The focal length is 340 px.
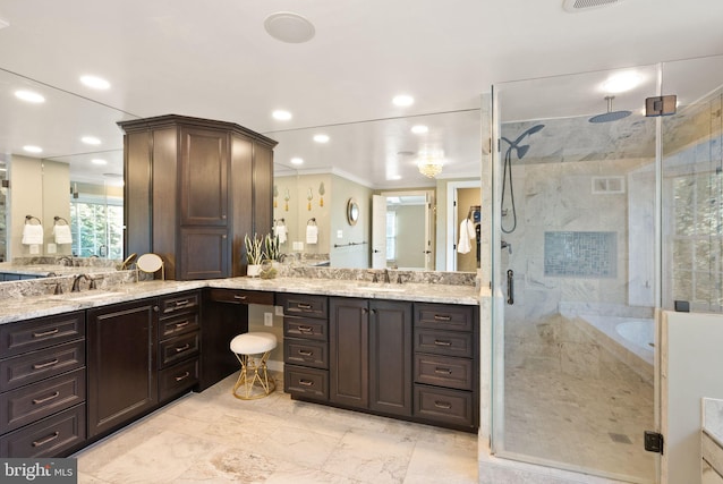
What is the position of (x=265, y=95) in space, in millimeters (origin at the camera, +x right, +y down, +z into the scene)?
(-690, -1053, 2420)

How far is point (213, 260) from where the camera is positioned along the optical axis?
2.99 metres

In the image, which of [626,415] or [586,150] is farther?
[586,150]

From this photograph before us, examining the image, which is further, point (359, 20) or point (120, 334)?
point (120, 334)

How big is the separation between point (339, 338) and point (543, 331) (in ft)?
6.42

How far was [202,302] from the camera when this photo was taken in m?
2.81

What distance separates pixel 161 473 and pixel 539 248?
10.4 ft

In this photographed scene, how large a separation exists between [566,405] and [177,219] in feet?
11.0

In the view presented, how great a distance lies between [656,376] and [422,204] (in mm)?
1922

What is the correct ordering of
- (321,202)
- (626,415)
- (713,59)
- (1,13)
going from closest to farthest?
(1,13) → (713,59) → (626,415) → (321,202)

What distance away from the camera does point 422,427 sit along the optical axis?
2.31m

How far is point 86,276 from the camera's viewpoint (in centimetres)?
253

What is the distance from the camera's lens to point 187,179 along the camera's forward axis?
9.32 ft

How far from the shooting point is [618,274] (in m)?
2.72

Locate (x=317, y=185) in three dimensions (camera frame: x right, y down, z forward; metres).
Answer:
(-0.44, -0.57, 3.39)

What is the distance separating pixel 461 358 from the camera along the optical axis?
2.17 meters

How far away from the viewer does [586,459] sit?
1.86 metres

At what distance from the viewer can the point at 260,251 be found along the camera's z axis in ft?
10.7

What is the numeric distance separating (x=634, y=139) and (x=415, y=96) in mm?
1529

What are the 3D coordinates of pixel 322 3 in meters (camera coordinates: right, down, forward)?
(-0.17, -1.04, 1.47)

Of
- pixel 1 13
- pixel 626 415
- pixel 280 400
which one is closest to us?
pixel 1 13

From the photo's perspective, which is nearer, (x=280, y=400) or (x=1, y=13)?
(x=1, y=13)

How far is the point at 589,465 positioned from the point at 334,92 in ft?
8.89
